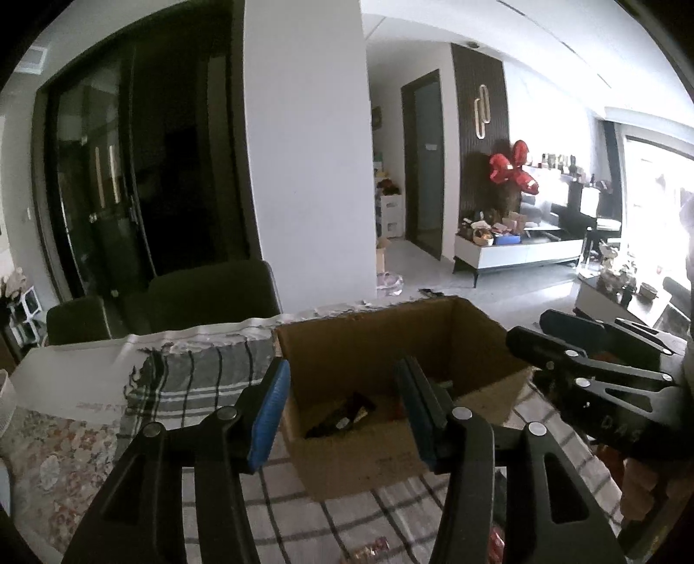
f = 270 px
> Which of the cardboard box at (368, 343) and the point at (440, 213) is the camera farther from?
The point at (440, 213).
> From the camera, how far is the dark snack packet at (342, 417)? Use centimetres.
31.6 cm.
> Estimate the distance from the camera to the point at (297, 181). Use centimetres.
115.0 cm.
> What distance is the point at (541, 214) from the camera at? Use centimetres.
235.8 cm.
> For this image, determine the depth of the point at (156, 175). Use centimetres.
106.3 cm.
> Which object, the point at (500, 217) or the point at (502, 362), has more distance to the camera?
The point at (500, 217).
